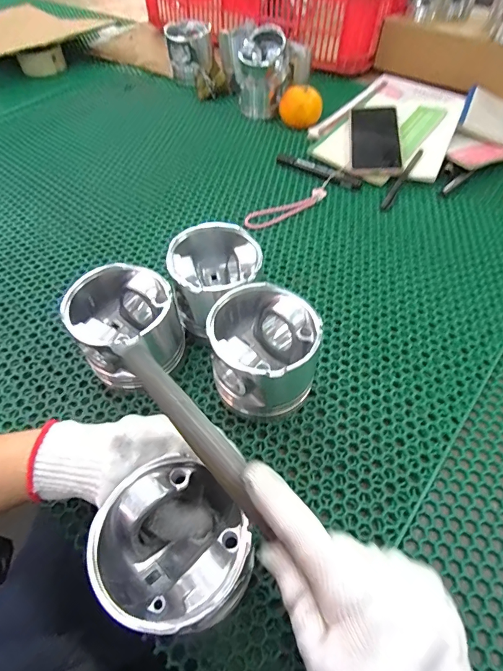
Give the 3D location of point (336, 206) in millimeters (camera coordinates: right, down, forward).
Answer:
(123, -187, 563)

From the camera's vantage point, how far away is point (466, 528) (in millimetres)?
310

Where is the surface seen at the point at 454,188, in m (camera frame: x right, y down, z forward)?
(0.300, -0.216, 0.573)

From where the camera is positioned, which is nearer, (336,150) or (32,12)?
(336,150)

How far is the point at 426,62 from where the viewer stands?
78.3cm

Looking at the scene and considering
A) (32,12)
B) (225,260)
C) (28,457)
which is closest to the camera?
(28,457)

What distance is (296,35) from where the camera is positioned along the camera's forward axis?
32.53 inches

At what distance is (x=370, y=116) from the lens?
64.2 centimetres

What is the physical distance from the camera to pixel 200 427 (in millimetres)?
254

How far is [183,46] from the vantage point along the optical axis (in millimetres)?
775

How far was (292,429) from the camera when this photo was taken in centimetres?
35.9

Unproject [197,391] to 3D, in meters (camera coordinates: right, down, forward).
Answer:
(-0.054, 0.055, 0.384)

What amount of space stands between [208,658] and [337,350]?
279mm

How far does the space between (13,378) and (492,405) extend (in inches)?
18.80

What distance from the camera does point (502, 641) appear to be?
0.27m

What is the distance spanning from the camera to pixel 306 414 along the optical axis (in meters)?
0.37

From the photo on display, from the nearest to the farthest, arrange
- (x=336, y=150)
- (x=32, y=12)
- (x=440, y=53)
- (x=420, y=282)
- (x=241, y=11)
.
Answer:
(x=420, y=282)
(x=336, y=150)
(x=440, y=53)
(x=241, y=11)
(x=32, y=12)

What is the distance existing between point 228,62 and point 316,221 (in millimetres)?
486

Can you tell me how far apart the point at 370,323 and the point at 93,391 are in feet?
0.99

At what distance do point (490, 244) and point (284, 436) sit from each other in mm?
386

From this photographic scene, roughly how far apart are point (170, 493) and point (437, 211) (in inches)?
20.38

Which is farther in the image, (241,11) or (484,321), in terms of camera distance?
(241,11)

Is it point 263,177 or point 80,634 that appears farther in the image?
point 263,177
